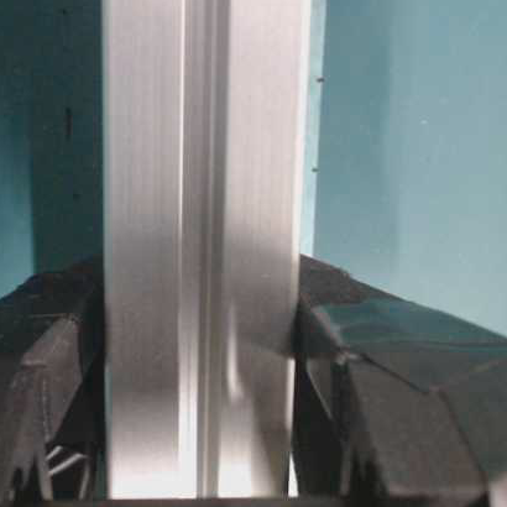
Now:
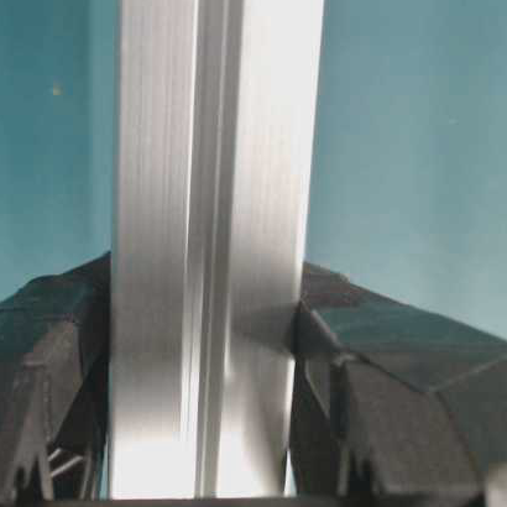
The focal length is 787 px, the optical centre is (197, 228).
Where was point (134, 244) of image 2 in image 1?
moved
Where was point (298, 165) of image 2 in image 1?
moved
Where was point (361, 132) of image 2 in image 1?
[387, 158]
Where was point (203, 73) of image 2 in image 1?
moved
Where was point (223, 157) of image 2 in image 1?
moved
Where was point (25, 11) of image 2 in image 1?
out of view
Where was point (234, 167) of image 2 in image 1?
moved
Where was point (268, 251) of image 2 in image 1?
moved
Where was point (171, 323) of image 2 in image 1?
moved
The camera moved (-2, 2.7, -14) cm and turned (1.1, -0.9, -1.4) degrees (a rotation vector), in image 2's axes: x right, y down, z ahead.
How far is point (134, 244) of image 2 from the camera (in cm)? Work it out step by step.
In image 1: it moved, so can't triangulate
Depth by eye ~ 11.8 cm
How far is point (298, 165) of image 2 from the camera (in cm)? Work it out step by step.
In image 1: it moved, so can't triangulate
Depth by eye ~ 11.7 cm
